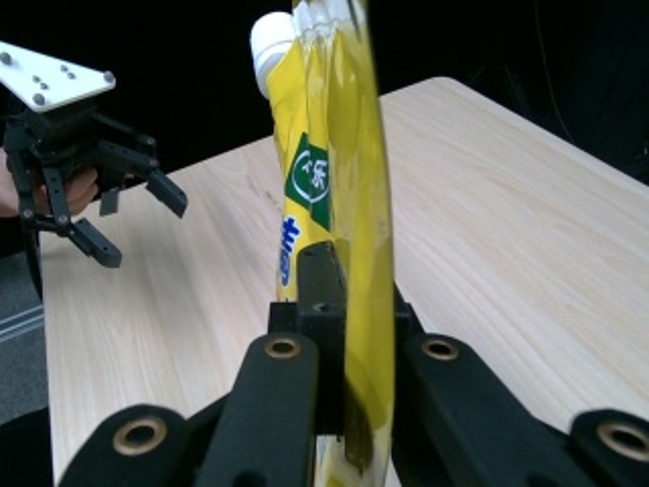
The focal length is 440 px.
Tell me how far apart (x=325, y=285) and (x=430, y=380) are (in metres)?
0.03

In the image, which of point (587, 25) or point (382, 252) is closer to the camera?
point (382, 252)

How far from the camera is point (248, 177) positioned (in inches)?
21.38

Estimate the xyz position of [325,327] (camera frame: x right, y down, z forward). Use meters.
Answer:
(0.000, 0.015, 0.079)

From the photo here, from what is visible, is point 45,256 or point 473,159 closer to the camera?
point 45,256

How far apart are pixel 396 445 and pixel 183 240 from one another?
1.429ft

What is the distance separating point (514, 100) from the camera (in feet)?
4.95

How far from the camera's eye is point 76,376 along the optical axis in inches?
14.39

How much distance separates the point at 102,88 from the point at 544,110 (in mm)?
1506

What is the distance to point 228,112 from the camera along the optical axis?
1.04m

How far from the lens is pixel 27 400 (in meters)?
1.05

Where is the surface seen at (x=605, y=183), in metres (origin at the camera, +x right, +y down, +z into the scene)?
(0.294, -0.063, 0.484)

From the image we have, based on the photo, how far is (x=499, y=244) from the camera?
0.43 m

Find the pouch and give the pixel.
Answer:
[329,191]

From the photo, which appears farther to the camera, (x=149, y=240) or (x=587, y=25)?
(x=587, y=25)

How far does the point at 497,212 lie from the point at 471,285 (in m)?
0.10

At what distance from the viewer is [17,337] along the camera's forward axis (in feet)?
3.89

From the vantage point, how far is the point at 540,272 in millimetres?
407
